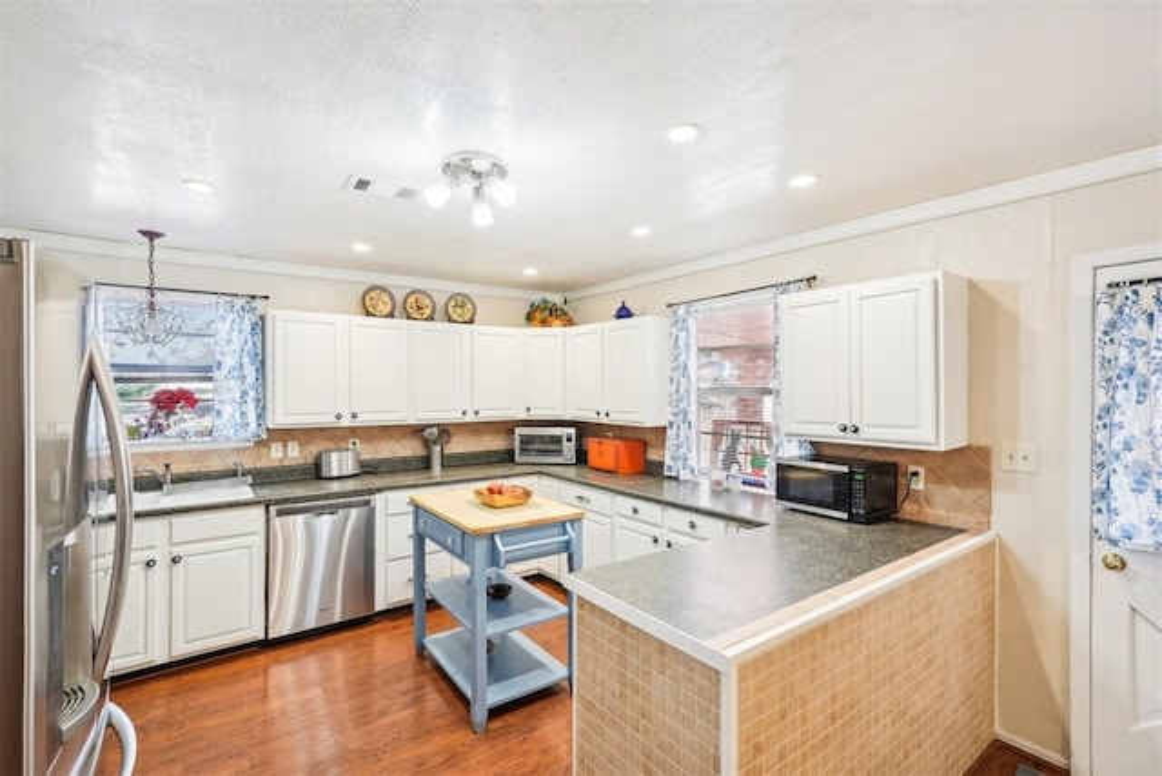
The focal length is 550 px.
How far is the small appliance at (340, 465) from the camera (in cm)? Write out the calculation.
Edge pixels: (315, 463), (360, 463)
True size ≈ 32.5 cm
Apparent size = 360 - 315 = 45 px
Depth = focal length · true size / apparent size = 550 · 32.5 / 45 = 397.2 cm
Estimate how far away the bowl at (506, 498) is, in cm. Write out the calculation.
Edge pixels: (474, 495), (532, 495)
True size ≈ 30.9 cm
Apparent size = 532 - 474 = 58 px
Depth = focal length · true size / apparent size = 550 · 30.9 / 58 = 293.0 cm
